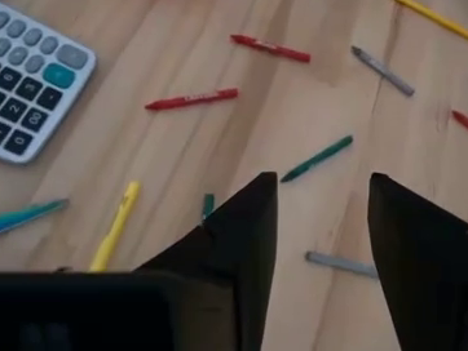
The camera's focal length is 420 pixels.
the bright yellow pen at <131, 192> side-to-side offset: Left 14.2cm
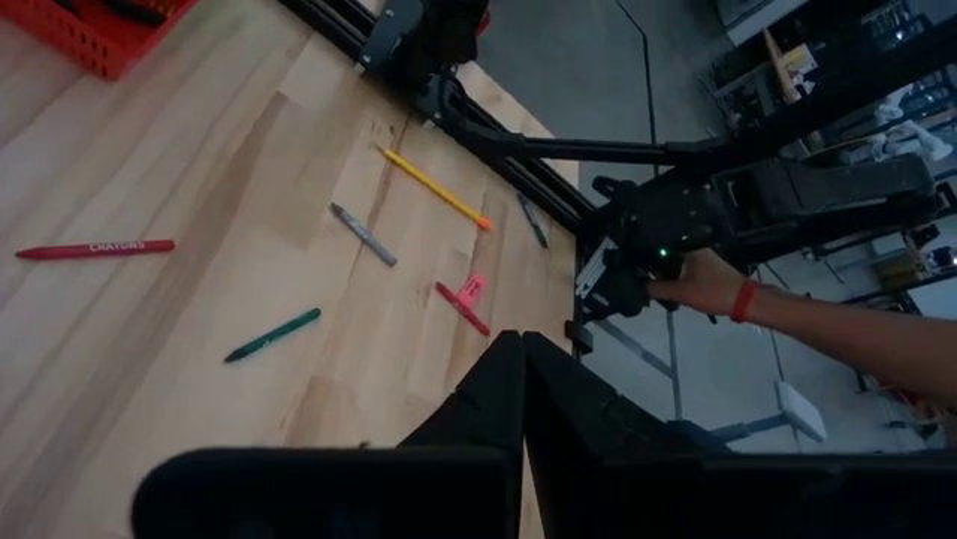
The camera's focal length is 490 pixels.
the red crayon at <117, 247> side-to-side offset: Left 27.2cm
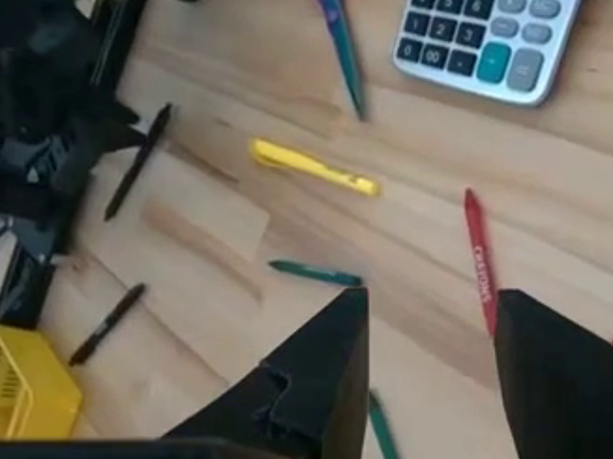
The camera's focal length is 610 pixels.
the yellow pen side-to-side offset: Left 9.1cm
